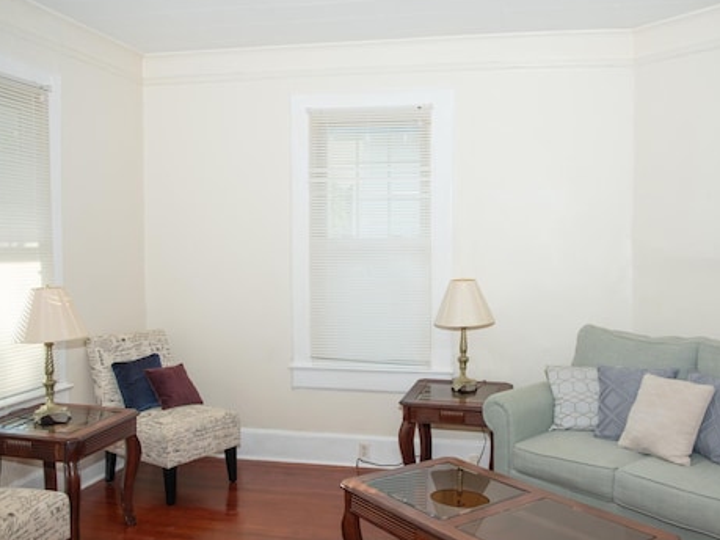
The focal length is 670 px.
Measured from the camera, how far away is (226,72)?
187 inches

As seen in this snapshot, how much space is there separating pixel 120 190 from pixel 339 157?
4.92 ft

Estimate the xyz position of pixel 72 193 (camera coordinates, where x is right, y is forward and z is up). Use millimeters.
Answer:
(-1744, 4265, 462)

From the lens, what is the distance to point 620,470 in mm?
2943

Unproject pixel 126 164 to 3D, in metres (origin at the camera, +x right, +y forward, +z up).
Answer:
(-1.59, 4.76, 0.72)

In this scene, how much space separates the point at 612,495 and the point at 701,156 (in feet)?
6.80

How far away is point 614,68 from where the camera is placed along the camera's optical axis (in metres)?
4.14

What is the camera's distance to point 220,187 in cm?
481

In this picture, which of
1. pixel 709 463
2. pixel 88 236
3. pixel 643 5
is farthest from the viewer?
pixel 88 236

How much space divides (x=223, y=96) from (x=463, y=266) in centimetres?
204

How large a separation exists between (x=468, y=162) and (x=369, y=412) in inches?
71.2

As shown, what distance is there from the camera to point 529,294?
429 centimetres

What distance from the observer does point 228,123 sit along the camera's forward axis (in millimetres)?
4785

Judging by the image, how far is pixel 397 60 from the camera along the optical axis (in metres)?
4.46

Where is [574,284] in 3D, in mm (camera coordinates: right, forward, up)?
(1380, 4216, -95)

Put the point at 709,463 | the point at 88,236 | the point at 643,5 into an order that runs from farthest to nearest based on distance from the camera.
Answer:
1. the point at 88,236
2. the point at 643,5
3. the point at 709,463

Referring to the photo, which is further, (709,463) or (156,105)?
(156,105)

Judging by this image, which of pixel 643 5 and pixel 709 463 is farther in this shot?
pixel 643 5

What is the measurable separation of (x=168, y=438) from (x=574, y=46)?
340 cm

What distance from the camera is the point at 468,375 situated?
4402 mm

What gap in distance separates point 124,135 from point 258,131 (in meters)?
0.90

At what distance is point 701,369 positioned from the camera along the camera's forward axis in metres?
3.35
